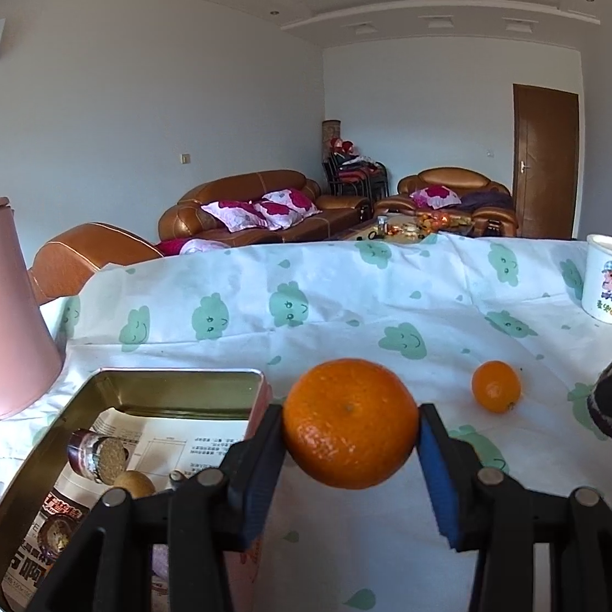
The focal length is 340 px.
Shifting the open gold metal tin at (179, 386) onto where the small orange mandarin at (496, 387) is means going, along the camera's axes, 22 centimeters to the right, 0 centimeters down and 0 centimeters forward.
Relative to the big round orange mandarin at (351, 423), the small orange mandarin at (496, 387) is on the right in the image.
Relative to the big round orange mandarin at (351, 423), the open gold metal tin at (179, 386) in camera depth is farther.
